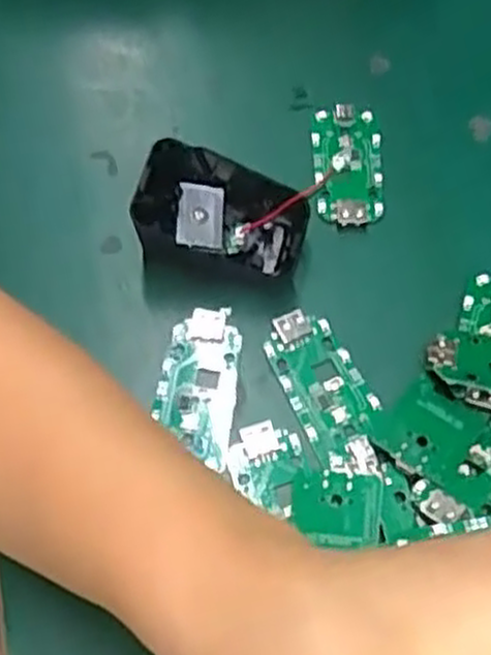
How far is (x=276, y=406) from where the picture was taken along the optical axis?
1.056ft

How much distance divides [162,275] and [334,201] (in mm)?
83

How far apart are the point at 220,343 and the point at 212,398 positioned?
0.89 inches

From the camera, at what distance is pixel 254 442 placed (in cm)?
31.6

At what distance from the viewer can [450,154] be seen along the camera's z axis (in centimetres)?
37.7

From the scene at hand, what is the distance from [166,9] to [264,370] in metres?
0.21

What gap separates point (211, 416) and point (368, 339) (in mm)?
71

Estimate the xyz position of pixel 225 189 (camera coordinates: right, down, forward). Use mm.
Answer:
(-8, -59, 346)

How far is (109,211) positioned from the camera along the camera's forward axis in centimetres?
36.0

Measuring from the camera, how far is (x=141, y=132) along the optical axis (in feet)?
1.25

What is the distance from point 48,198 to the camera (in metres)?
0.38

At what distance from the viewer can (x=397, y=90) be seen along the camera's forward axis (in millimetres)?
392

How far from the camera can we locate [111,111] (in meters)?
0.39

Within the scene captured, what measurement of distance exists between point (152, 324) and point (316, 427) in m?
0.08

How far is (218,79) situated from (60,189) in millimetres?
94

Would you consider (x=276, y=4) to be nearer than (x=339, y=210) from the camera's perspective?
No

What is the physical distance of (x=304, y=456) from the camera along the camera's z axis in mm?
315

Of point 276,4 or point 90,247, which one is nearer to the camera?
point 90,247

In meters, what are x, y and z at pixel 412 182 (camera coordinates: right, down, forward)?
(0.076, -0.067, 0.371)

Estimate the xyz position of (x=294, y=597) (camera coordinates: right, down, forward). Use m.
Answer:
(0.010, 0.056, 0.177)
